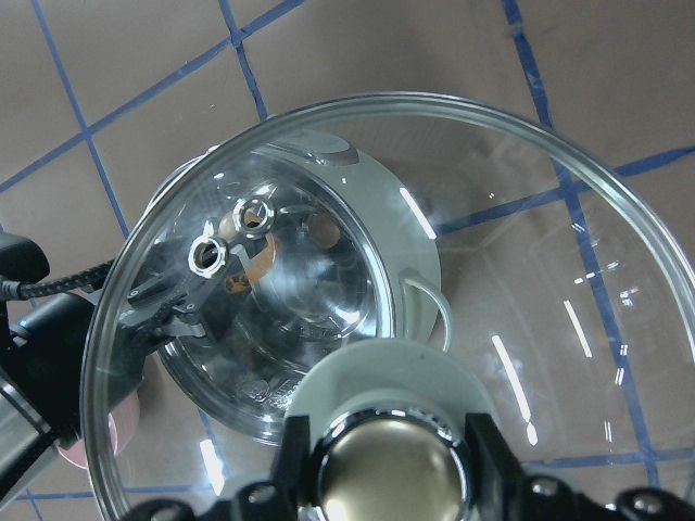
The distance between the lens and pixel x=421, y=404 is 139 mm.
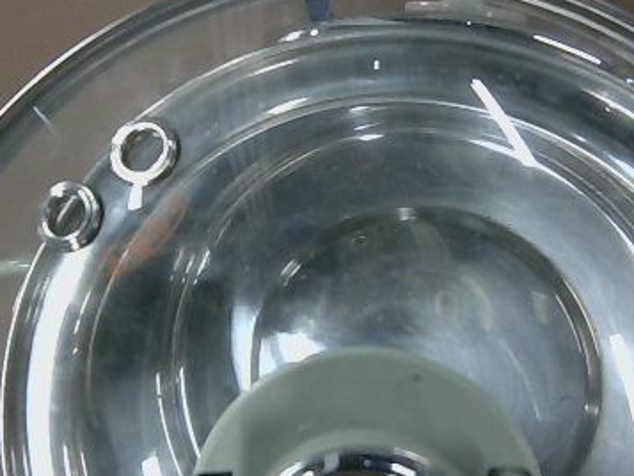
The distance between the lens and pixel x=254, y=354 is 255 mm.
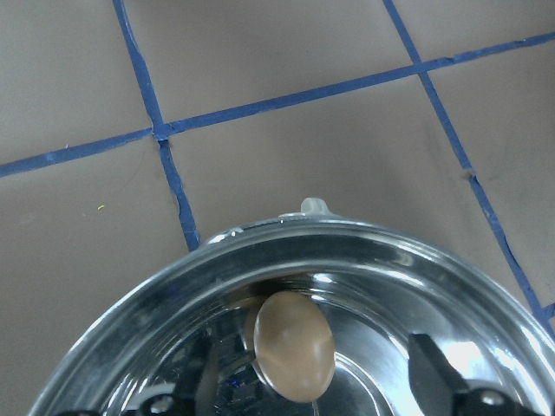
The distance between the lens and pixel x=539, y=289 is 332 mm.
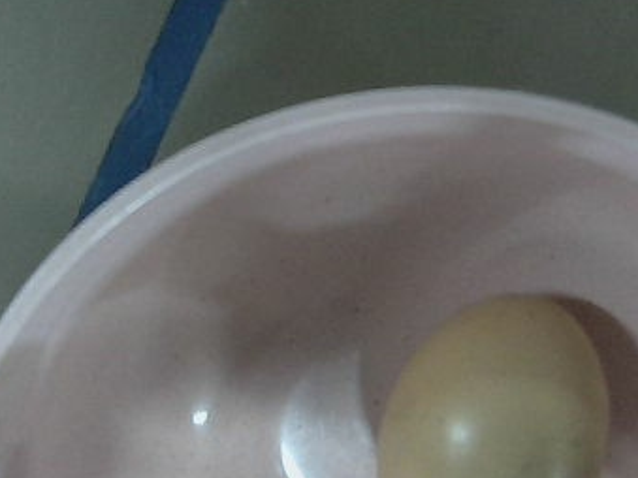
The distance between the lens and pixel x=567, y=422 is 161 mm.
